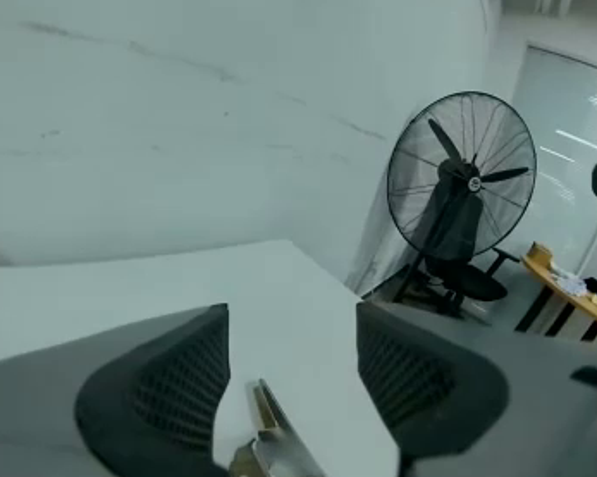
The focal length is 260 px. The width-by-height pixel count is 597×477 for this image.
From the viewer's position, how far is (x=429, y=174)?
1.11 m

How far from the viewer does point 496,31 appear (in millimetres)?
1469

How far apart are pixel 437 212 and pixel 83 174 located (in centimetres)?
133.4

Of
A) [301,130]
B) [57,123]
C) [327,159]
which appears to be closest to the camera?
[57,123]

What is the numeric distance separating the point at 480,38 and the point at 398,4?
1.37 metres

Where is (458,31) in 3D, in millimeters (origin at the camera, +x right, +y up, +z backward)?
(845, 1000, -928)

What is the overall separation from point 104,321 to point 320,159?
1.983ft

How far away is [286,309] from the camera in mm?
454

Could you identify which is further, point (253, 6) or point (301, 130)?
point (301, 130)

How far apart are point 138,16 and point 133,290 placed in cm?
39.4

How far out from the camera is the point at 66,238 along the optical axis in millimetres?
339

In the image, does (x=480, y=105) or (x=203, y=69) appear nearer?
(x=203, y=69)

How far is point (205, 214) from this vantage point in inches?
20.37

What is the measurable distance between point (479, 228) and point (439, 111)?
0.64m

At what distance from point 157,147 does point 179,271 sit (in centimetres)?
21.3

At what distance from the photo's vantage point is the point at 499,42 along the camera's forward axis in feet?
5.00

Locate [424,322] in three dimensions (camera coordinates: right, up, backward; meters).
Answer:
(0.038, -0.027, -0.077)

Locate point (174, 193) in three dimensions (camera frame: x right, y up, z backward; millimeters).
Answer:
(-226, 75, -441)

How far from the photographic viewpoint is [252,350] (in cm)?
35.9

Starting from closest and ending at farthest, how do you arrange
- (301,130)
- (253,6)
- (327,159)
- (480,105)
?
(253,6) < (301,130) < (327,159) < (480,105)

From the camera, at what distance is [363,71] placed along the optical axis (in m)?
0.61

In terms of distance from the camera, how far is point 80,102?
251 mm
